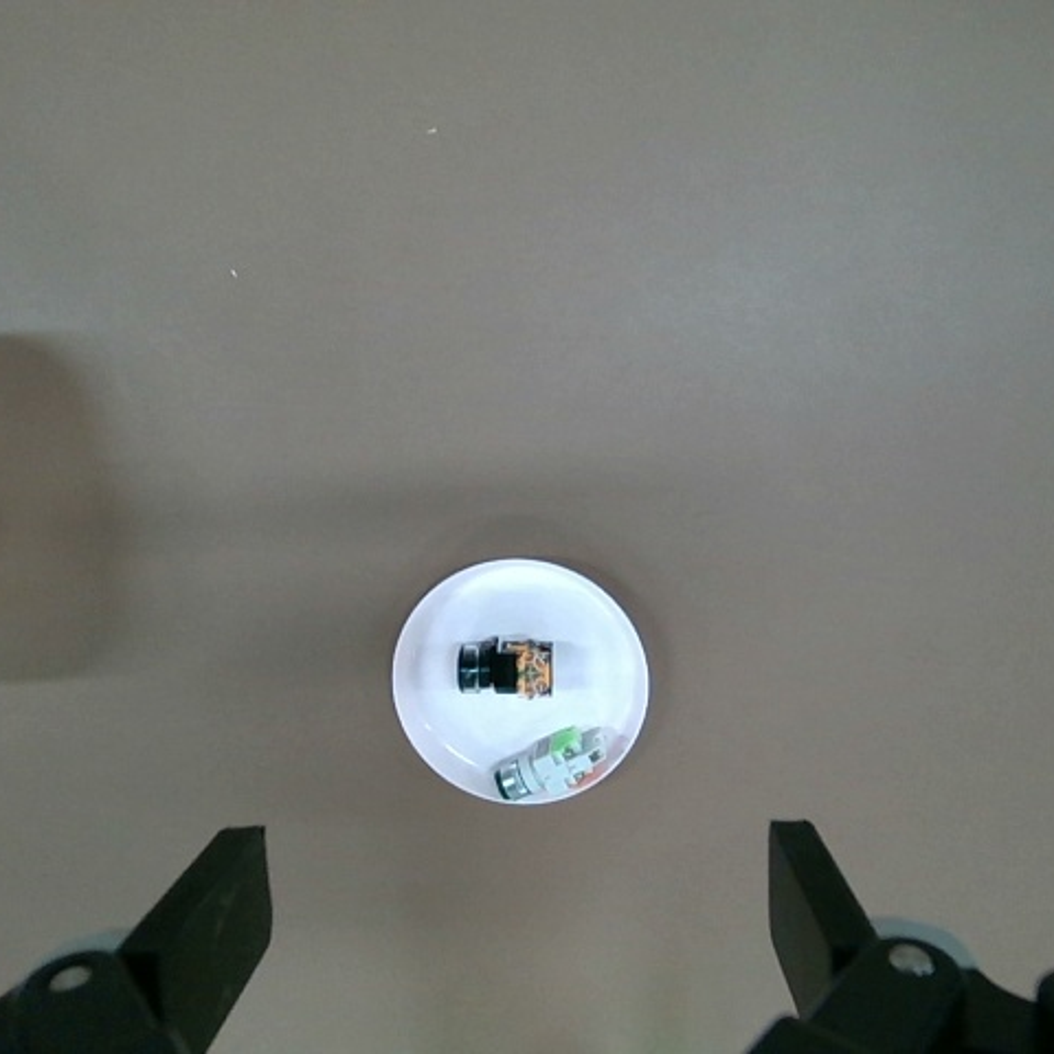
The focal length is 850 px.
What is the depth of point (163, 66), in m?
0.563
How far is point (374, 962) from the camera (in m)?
0.673
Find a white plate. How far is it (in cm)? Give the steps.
Location: (468, 734)
Edges: (394, 681), (646, 681)
Apparent span = 646 − 394 = 252 px
Physical span ≈ 18.3 cm
Distance = focal length × physical span / apparent span = 850 × 18.3 / 252 = 61.7 cm
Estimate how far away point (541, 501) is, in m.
0.602
